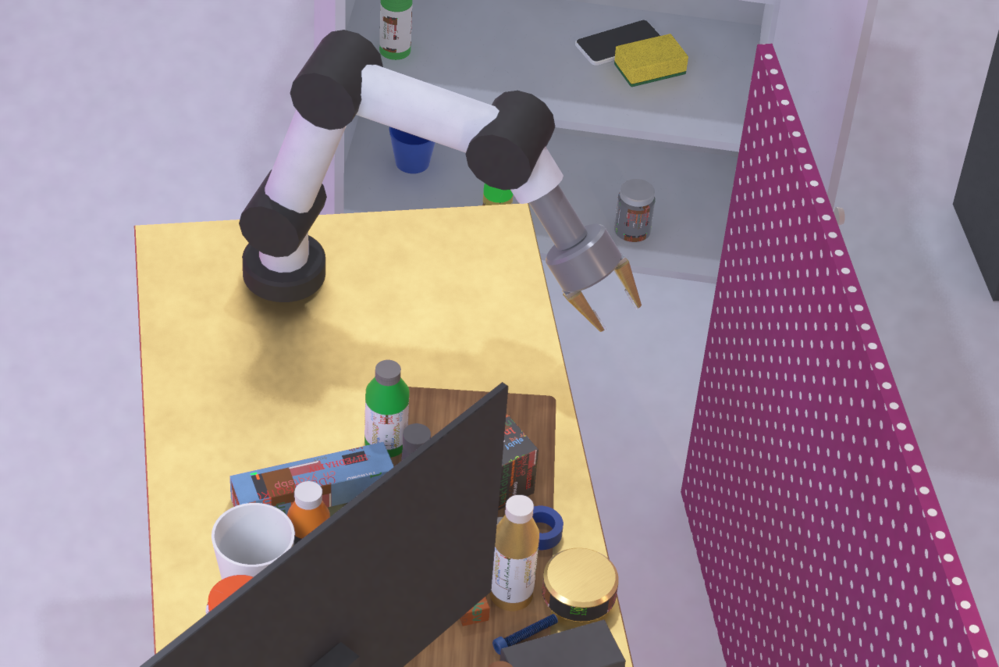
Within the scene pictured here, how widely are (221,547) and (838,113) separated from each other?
45.96 inches

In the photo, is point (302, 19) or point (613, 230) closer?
point (613, 230)

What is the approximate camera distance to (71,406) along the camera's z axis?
360.8cm

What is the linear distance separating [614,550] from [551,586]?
3.026 ft

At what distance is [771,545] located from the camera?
3017 mm

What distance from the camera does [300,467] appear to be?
264.5cm

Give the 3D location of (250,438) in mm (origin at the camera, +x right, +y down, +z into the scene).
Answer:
(-299, 126, 2727)

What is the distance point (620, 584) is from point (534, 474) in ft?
2.610

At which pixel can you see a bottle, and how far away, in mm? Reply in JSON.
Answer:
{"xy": [386, 408], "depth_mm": 2654}

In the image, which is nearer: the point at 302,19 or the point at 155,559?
the point at 155,559

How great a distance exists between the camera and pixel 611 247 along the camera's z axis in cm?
271.7

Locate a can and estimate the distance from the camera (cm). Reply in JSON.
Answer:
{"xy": [580, 584], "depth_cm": 255.4}

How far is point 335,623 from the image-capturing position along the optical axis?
2.151 metres

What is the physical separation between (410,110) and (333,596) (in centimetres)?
73.0

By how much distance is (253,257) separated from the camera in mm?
2897

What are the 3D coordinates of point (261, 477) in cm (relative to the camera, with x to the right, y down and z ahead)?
(-27.5, 16.6, 263.1)

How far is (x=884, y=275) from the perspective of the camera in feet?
12.879

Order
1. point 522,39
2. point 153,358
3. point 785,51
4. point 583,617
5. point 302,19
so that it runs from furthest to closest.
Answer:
point 302,19 → point 522,39 → point 785,51 → point 153,358 → point 583,617

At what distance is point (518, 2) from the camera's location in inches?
153.33
